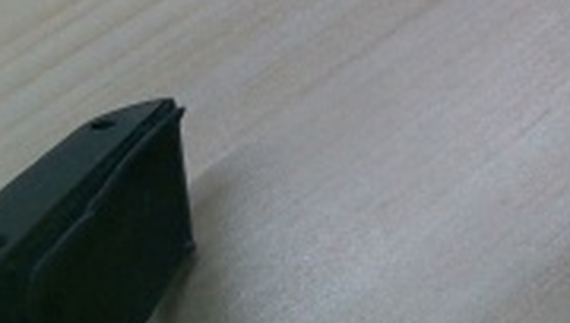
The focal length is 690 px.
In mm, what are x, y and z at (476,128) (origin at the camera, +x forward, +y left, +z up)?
(109, -31, 5)

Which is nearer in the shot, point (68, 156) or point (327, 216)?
point (68, 156)

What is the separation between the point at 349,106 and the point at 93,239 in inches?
2.10

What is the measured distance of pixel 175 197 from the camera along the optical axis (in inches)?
3.62

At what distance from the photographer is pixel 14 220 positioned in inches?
2.69

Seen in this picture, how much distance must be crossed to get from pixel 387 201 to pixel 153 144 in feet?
0.129

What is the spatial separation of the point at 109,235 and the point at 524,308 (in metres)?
0.058

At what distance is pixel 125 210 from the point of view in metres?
0.079

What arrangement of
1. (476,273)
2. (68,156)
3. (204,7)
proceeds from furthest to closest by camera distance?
(204,7) > (476,273) > (68,156)

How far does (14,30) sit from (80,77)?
0.017 metres

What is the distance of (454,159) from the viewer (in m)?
0.107

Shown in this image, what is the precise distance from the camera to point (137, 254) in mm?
82

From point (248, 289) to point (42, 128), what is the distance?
0.148 feet

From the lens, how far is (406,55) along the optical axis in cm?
11.6

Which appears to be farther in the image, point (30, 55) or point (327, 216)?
point (30, 55)

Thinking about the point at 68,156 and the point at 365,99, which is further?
the point at 365,99

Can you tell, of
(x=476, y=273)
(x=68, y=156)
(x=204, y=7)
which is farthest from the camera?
(x=204, y=7)

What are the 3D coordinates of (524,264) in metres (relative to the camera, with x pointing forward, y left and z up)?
(0.100, -0.035, -0.015)

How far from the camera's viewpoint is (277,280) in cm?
10.5

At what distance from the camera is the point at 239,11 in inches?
4.92

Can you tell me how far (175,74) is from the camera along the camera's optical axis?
12.2cm

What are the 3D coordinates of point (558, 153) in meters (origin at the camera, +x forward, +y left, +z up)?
(0.105, -0.044, 0.001)

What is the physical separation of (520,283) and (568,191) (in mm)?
17
